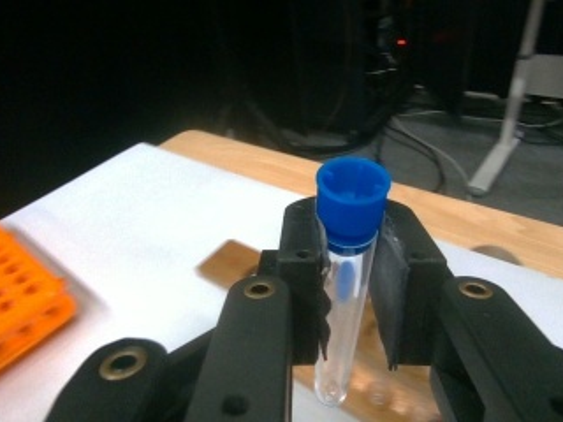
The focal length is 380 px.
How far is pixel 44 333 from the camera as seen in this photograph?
339mm

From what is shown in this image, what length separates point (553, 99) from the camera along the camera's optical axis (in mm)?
1740

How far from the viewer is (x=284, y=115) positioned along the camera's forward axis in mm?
1684

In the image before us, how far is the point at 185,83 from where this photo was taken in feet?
4.919

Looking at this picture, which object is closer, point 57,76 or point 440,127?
point 57,76

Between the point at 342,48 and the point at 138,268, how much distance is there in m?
1.294

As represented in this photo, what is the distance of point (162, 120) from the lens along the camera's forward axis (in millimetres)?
1440

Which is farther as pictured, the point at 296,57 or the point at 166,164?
the point at 296,57

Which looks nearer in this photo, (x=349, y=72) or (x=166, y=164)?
(x=166, y=164)

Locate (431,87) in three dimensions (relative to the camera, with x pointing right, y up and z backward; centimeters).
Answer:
(73.2, 60.3, -180.6)

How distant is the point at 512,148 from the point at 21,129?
1722mm

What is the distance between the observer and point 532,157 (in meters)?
1.489

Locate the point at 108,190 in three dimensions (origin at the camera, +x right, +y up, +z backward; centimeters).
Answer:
(-23.8, 2.8, -54.4)

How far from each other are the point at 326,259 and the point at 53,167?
1.235 metres

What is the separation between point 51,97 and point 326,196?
1.220 m

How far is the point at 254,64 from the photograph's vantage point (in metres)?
1.587

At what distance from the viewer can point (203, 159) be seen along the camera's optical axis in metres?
0.617

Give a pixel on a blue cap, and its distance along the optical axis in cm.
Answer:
(352, 211), 7.1 cm
